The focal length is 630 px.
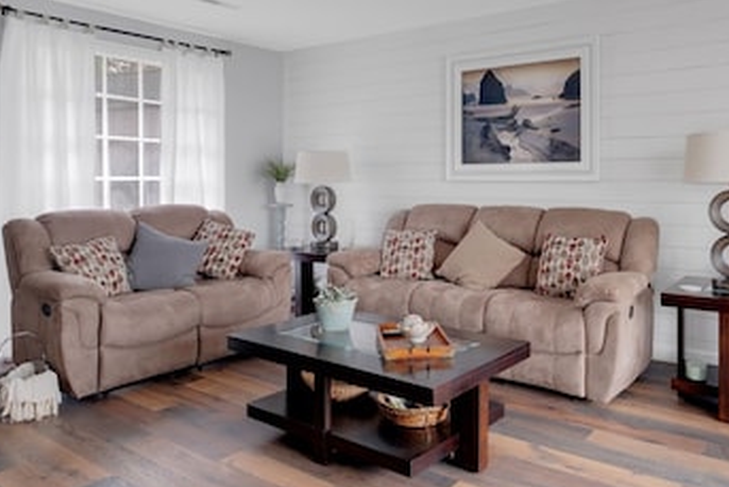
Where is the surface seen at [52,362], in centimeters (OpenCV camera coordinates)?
(-164, 61, 356)

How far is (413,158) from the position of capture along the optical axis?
5.22 metres

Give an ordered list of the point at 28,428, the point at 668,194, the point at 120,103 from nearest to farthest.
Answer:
1. the point at 28,428
2. the point at 668,194
3. the point at 120,103

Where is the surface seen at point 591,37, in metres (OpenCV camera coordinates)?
(1.58, -1.43, 4.12)

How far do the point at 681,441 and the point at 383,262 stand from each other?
2.30m

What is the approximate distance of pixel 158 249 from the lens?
4.24 m

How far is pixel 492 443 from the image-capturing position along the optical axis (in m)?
2.93

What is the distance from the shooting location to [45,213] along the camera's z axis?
4.30 m

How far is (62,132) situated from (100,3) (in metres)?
0.97

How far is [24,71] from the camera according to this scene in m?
4.34

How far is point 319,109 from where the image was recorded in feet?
19.2

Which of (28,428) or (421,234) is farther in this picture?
(421,234)

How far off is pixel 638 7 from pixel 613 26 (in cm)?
20

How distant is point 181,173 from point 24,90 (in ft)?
4.31

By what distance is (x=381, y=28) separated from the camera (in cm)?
510

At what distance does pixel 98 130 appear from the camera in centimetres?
484

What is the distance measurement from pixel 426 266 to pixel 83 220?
2.28 m

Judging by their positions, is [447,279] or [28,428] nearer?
[28,428]

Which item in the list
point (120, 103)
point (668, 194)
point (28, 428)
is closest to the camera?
point (28, 428)

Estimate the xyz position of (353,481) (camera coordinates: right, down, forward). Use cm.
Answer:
(-3, 93, 262)

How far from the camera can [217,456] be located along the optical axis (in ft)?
9.45

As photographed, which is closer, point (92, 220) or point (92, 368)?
point (92, 368)

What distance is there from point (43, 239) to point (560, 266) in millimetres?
3146
